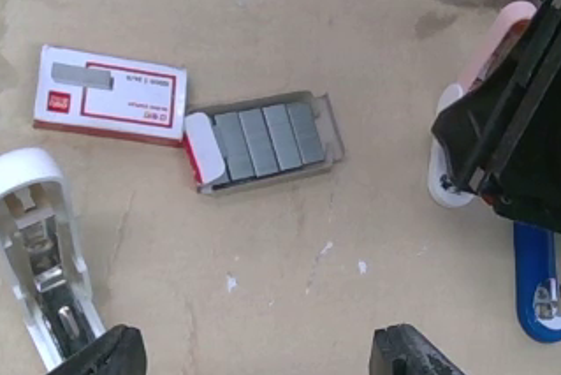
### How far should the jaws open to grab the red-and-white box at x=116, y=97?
3.8 cm

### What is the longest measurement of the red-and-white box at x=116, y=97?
6.6 cm

